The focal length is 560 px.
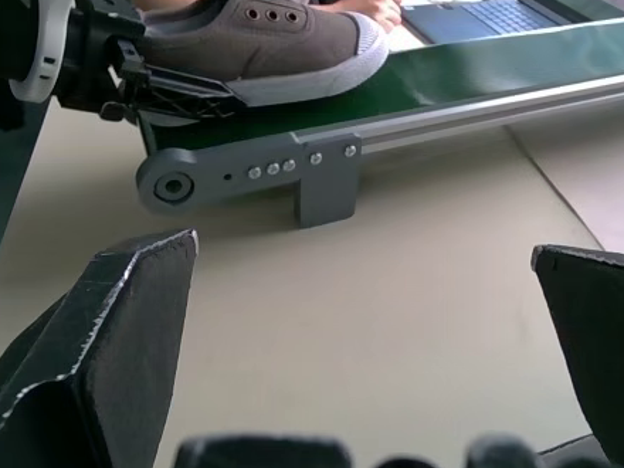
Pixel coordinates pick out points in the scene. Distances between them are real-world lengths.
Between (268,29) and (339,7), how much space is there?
1.683 feet

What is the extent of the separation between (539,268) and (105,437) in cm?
7.8

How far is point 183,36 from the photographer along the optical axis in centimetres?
29.7

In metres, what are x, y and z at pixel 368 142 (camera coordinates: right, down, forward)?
(0.034, -0.054, 0.334)

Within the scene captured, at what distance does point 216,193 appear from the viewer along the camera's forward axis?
30.4 cm

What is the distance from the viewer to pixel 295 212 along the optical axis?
358 mm

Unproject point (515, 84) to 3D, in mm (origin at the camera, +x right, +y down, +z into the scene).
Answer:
(138, -101, 373)

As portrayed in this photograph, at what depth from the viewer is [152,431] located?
7.7cm

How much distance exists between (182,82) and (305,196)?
9.6cm

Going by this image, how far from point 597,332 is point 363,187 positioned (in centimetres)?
32.0

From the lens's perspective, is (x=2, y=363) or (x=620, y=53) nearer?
(x=2, y=363)

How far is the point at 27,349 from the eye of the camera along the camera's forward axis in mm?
63

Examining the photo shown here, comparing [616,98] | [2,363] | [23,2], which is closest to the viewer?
[2,363]

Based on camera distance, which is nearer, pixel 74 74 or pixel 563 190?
pixel 74 74

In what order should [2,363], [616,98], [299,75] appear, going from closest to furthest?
[2,363]
[299,75]
[616,98]

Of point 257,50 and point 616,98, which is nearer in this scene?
point 257,50

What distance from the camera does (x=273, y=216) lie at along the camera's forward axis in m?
0.373

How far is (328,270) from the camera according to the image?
0.343 metres

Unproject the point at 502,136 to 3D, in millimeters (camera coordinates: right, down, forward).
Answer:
(158, -80, 458)

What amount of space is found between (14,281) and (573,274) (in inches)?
11.73

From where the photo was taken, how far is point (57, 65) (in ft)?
0.883

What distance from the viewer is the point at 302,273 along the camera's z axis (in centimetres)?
33.9

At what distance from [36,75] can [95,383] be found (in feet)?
0.816
